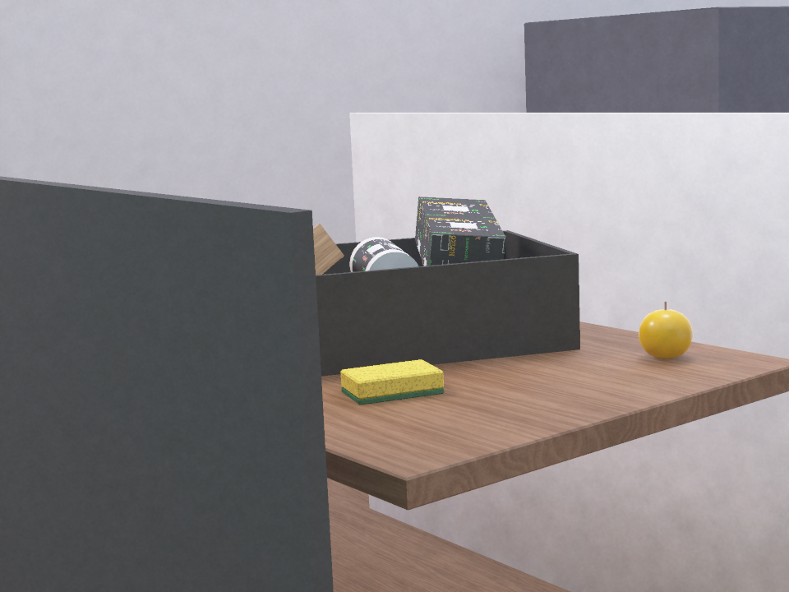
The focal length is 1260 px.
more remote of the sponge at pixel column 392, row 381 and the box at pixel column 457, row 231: the box
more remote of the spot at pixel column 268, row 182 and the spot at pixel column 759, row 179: the spot at pixel column 268, row 182
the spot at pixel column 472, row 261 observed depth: 156cm
